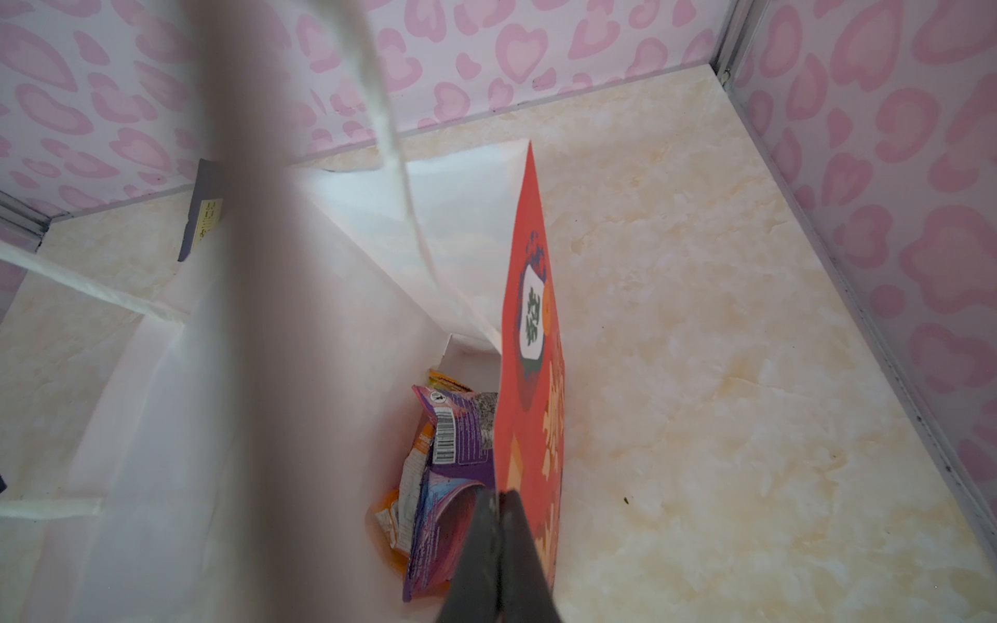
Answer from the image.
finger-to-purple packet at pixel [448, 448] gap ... 13.4 cm
